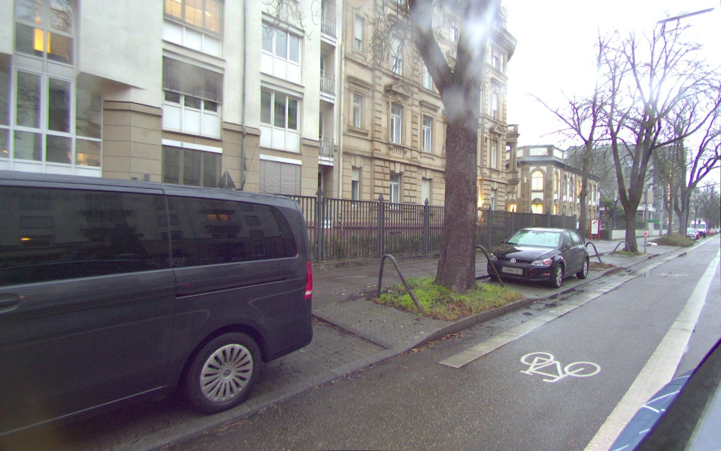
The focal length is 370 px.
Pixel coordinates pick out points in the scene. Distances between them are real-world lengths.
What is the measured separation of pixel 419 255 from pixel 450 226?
6.12 metres

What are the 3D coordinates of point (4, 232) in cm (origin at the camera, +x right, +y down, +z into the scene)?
(-207, 6, 220)

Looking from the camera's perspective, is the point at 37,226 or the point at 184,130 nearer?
the point at 37,226

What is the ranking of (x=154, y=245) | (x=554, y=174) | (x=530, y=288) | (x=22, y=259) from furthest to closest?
(x=554, y=174) > (x=530, y=288) > (x=154, y=245) > (x=22, y=259)

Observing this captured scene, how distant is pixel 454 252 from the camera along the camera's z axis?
7040 millimetres

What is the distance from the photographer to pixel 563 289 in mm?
8909

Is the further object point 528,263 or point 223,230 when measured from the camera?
point 528,263

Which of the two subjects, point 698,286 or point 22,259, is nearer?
point 22,259

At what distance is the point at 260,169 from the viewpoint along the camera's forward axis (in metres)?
15.5

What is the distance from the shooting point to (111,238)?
2.55m

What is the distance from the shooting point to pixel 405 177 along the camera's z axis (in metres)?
21.9

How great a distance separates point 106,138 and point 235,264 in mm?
11753

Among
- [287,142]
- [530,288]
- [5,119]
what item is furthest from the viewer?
[287,142]

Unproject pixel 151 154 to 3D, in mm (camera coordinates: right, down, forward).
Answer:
(-6891, -2162, 12555)

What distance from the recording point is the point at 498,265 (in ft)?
31.1

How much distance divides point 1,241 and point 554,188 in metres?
44.3

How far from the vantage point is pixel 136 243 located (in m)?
2.62

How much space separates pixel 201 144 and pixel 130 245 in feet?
40.0

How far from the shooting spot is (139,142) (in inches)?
485

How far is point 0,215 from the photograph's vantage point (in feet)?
7.30

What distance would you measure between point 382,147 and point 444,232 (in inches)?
544

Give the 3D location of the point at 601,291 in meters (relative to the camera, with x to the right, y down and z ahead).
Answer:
(5.85, 1.62, 8.88)

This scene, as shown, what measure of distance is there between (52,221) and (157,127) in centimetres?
1179
